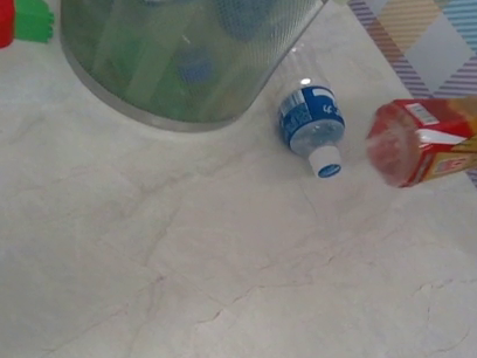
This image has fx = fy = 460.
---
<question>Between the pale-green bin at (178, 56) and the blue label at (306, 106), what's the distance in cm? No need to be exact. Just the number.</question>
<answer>15</answer>
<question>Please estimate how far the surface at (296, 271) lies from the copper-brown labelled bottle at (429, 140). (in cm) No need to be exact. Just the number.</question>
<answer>17</answer>
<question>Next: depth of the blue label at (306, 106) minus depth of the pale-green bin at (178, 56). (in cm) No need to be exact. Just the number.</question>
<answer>10</answer>
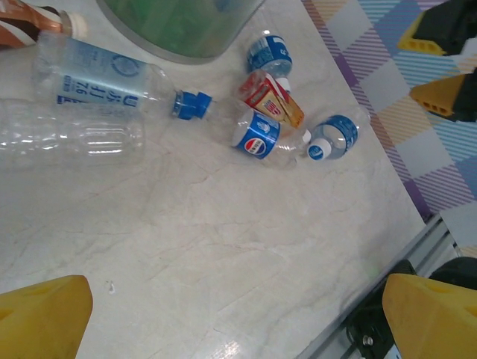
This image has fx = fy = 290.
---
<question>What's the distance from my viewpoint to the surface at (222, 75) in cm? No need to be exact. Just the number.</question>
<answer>45</answer>
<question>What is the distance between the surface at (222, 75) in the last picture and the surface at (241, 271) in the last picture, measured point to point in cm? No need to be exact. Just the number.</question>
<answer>29</answer>
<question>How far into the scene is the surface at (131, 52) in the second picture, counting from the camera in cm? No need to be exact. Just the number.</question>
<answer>38</answer>
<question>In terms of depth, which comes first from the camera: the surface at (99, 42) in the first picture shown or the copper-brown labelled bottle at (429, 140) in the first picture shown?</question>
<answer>copper-brown labelled bottle at (429, 140) in the first picture shown</answer>
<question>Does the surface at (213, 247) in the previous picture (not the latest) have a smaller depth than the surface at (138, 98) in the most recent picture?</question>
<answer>nope</answer>
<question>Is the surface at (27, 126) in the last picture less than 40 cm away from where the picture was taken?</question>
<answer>yep</answer>
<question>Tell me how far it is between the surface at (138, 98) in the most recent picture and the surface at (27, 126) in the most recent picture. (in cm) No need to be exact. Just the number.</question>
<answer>10</answer>
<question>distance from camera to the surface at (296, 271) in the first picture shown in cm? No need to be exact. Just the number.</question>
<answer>42</answer>
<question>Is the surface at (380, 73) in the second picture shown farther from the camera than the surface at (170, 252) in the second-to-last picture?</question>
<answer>yep</answer>
